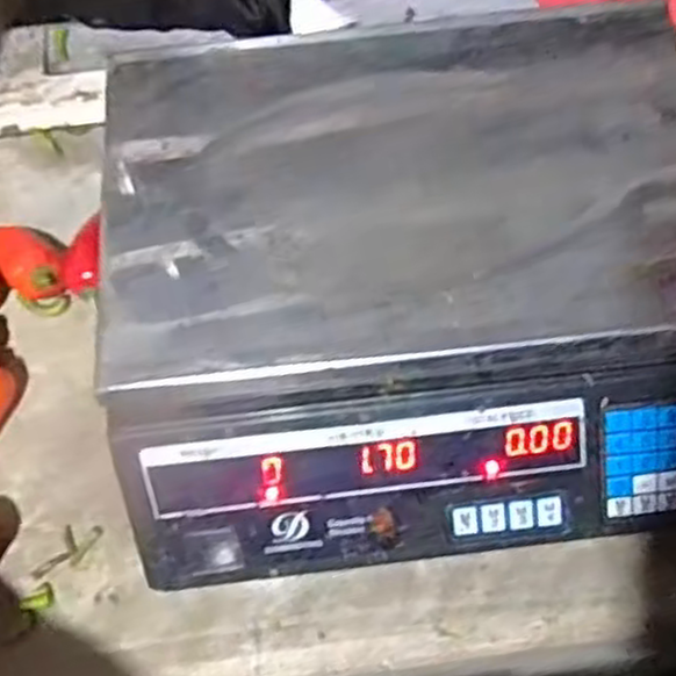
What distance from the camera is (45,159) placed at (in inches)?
26.62

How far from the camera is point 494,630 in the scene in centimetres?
46.8

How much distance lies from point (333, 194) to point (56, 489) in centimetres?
24.6

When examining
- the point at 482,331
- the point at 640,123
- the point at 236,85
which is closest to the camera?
the point at 482,331

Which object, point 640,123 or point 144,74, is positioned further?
point 144,74

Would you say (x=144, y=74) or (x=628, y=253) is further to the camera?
(x=144, y=74)

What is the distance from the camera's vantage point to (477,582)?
0.482 m

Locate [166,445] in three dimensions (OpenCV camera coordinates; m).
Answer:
(-0.086, 0.057, 0.462)

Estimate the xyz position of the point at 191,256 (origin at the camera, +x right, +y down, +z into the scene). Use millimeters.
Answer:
(-73, -40, 478)

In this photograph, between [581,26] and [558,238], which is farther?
[581,26]

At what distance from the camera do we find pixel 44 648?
0.504m

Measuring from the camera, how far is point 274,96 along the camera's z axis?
53.9cm

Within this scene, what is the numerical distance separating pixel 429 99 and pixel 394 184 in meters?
0.061

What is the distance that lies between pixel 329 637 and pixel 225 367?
16.4cm

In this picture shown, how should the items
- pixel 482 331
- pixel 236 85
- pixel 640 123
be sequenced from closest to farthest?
pixel 482 331 → pixel 640 123 → pixel 236 85

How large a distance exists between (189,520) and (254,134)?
0.721ft

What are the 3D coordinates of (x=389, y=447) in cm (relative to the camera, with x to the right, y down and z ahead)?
(2.8, 5.9, 45.8)

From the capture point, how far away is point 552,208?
46.3 cm

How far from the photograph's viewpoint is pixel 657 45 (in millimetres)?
509

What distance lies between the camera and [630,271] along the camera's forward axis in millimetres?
440

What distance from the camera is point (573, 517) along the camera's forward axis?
46.2cm

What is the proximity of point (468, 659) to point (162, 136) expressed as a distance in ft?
1.109

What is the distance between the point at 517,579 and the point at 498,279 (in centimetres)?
17.7
